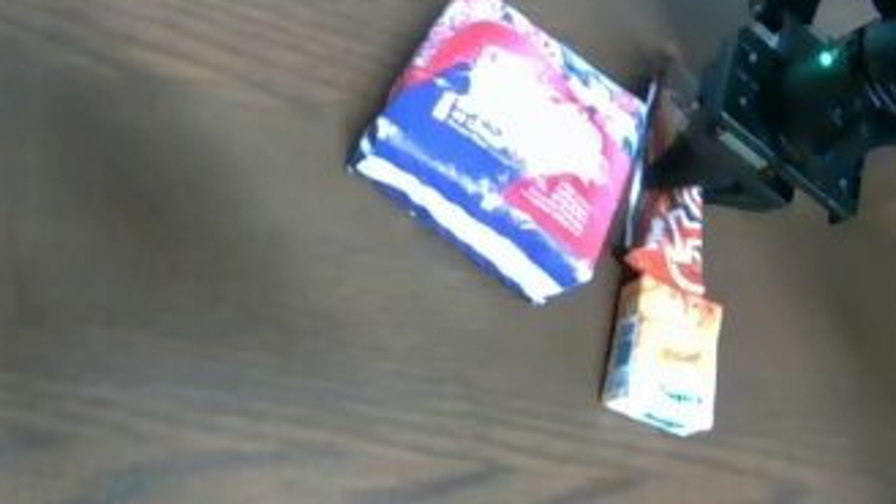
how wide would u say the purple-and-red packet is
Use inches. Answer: 5.4 inches
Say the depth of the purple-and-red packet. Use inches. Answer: 18.3 inches
